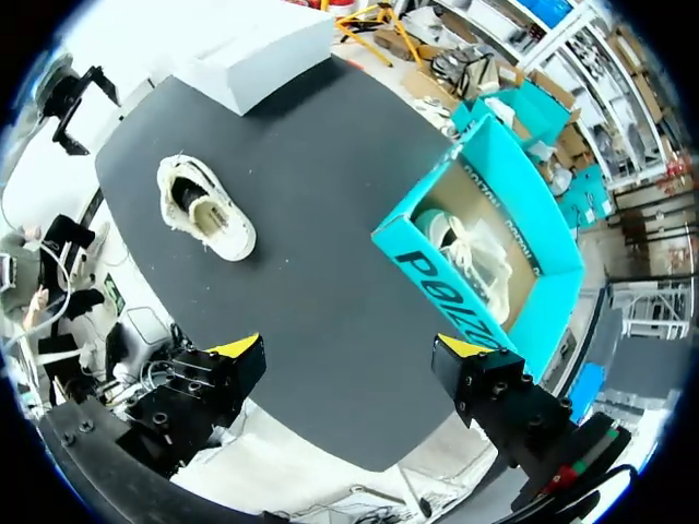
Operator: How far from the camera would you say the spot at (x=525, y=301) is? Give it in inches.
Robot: around 17.5 in
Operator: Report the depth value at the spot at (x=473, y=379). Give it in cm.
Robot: around 7.2 cm
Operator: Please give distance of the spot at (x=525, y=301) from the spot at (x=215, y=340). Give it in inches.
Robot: around 27.0 in
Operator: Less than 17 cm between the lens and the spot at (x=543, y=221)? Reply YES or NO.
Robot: NO
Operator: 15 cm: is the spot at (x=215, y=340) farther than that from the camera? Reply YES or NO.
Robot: YES
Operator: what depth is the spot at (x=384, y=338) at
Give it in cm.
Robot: around 39.0 cm
